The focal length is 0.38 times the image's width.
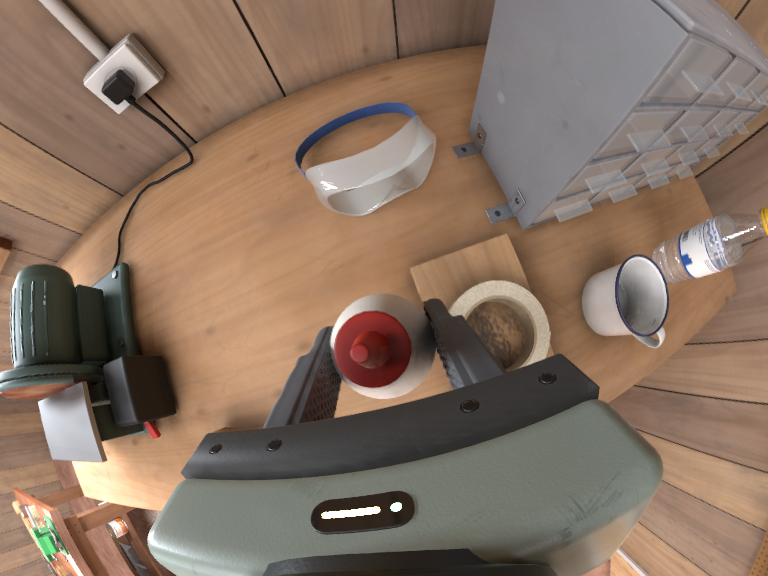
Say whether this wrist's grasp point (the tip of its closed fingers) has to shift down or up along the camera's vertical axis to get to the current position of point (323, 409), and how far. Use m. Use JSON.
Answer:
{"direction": "down", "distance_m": 0.025}

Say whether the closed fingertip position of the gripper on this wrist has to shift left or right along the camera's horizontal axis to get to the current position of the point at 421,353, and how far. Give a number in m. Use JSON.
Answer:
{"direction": "right", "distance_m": 0.019}

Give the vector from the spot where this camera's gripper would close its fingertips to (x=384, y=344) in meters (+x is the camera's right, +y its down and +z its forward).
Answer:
(0.001, -0.006, -0.077)

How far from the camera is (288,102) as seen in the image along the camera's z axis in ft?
1.314

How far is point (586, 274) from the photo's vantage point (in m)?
0.312

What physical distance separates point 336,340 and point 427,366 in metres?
0.054

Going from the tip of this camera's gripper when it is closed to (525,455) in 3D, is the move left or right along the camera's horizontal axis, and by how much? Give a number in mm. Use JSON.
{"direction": "right", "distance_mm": 26}

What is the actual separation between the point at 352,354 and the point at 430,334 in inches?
2.67

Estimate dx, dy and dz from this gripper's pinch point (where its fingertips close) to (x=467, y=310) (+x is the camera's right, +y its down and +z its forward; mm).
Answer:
(82, -5, 95)

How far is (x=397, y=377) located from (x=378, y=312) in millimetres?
27

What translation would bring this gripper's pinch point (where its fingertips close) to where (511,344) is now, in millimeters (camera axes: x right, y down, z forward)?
(137, 34, 107)

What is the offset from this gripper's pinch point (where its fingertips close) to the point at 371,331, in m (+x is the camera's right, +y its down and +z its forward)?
(-0.004, -0.010, -0.070)

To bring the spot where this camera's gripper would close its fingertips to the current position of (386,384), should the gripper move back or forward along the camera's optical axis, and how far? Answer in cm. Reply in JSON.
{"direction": "back", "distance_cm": 7.3}

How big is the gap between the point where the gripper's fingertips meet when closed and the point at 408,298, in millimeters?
149

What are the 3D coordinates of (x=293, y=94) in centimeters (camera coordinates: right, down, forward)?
(-15.1, -32.3, 40.3)

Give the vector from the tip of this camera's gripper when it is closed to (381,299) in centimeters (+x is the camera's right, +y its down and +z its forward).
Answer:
(-0.1, -2.1, -3.3)

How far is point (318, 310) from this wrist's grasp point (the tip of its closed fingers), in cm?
17.1

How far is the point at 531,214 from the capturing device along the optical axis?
29.3 cm

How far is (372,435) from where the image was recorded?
0.063 meters

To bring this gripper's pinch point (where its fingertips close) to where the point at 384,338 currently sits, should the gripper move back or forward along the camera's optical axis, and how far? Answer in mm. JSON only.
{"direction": "back", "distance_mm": 73}
